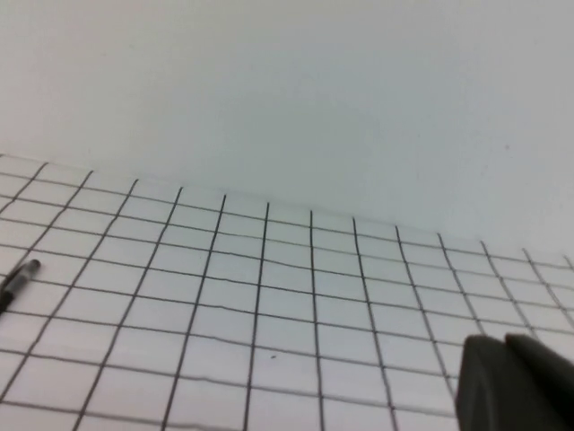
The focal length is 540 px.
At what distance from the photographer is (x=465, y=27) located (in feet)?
1.765

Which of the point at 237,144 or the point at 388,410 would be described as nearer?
the point at 388,410

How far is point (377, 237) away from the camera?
654 mm

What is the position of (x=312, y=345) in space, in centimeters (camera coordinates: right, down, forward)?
(2.3, 9.9, 45.8)

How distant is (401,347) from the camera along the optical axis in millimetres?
481

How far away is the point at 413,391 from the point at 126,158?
0.391m

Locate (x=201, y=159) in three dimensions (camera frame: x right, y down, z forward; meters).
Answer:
(-0.095, -0.076, 0.613)

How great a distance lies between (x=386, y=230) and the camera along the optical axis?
676 mm

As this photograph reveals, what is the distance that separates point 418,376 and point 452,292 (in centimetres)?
15.8

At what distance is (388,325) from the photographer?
19.90 inches

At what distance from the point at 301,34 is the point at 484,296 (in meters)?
0.335

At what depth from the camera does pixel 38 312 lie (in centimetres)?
42.0

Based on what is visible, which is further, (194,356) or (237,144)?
(237,144)

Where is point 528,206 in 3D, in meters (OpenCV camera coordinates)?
(0.288, -0.025, 0.649)

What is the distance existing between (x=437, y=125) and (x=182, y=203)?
29.6 cm

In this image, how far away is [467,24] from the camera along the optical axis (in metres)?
0.537

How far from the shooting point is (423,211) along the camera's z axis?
0.652 meters

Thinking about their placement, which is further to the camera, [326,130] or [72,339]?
[326,130]

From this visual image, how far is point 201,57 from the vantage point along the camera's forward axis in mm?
550

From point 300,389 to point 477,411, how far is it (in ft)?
1.047

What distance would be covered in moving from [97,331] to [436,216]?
414mm
